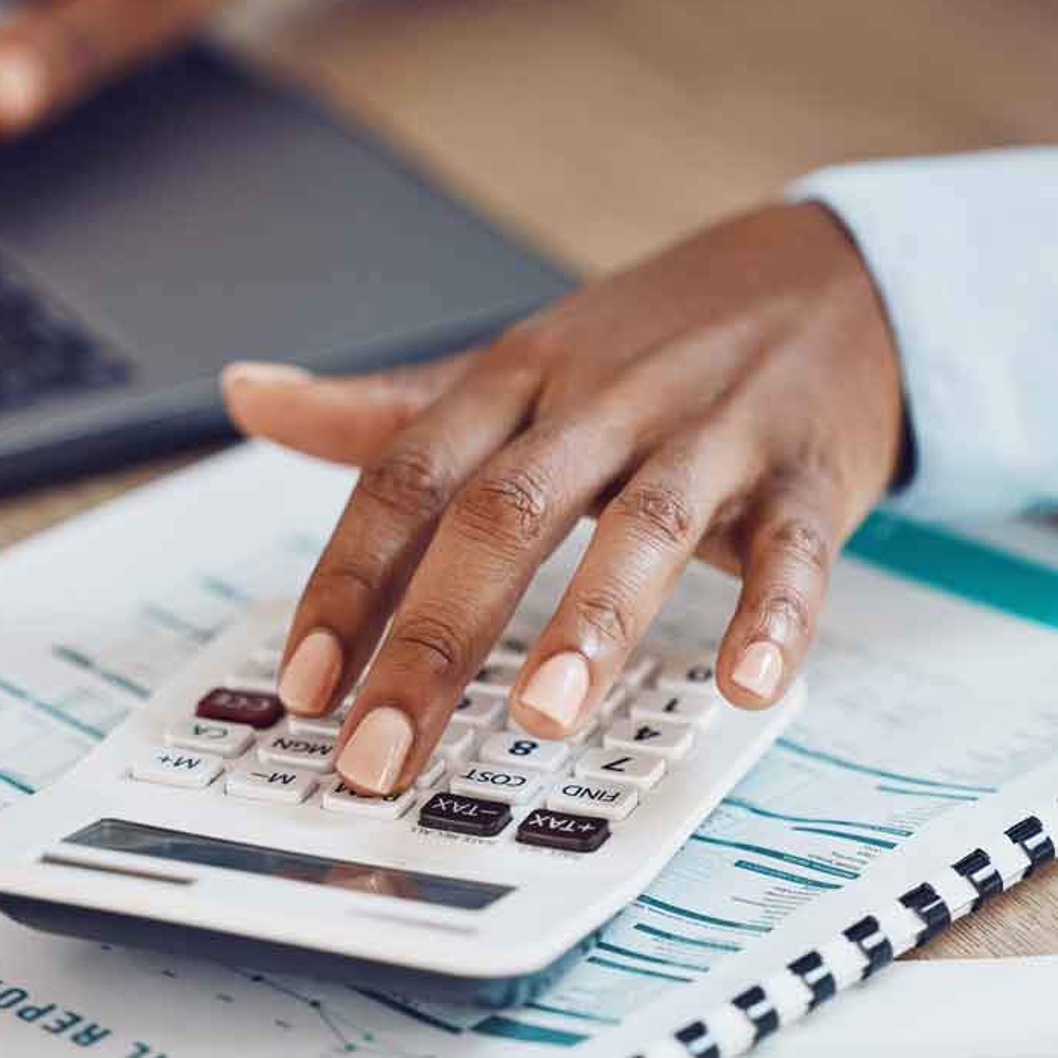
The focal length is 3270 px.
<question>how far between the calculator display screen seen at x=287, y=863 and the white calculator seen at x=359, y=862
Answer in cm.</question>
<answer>1.2 centimeters.</answer>
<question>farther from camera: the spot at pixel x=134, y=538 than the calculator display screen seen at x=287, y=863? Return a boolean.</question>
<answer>True</answer>
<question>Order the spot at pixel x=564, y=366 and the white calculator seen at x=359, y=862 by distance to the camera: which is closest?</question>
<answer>The white calculator seen at x=359, y=862.</answer>
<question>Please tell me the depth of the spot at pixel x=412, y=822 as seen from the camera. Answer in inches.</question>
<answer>22.7 inches.</answer>
